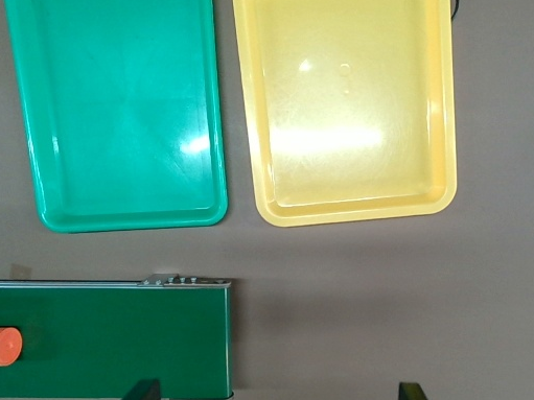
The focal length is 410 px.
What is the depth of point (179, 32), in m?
0.521
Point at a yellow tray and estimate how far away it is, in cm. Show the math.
Location: (347, 78)
Opposite edges: (245, 110), (452, 102)
Apparent size = sqrt((452 - 245)^2 + (110 - 102)^2) = 207 px
True size ≈ 26.4 cm
Depth = focal length * true size / apparent size = 410 * 26.4 / 207 = 52.3 cm
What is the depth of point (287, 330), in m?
0.584
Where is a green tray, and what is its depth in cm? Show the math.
Location: (115, 66)
Opposite edges: (24, 115), (218, 100)
Apparent size = sqrt((218 - 24)^2 + (115 - 100)^2) = 195 px
True size ≈ 25.0 cm
Depth = focal length * true size / apparent size = 410 * 25.0 / 195 = 52.6 cm
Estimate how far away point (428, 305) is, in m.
0.579
